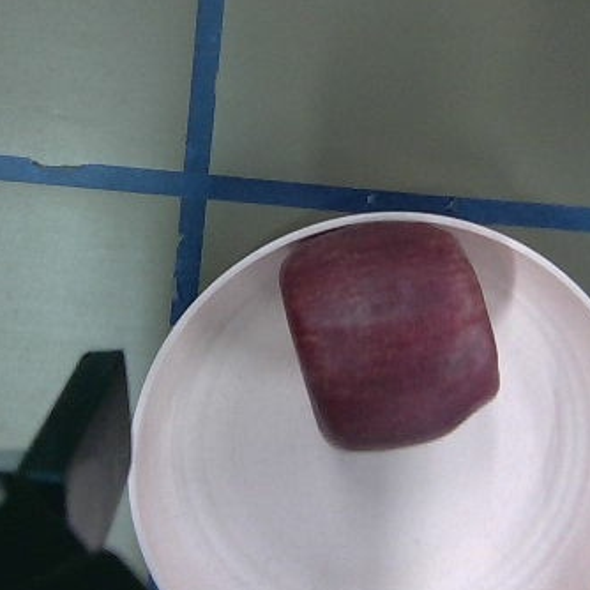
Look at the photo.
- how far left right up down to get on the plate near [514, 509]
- Along its own axes, the gripper should go toward the plate near [514, 509] by 6.8 centimetres to the right and 13.5 centimetres down.
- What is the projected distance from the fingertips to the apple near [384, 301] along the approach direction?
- Counting only the direction the gripper points, the apple near [384, 301] is ahead of the jaw tips by 9.6 centimetres.
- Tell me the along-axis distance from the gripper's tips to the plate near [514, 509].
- The approach-axis offset between the TCP and the plate near [514, 509] is 16.0 centimetres.
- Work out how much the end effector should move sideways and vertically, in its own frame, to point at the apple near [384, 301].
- The sideways and vertical offset from the gripper's axis to the apple near [384, 301] is 0.8 centimetres to the right and 2.0 centimetres down.
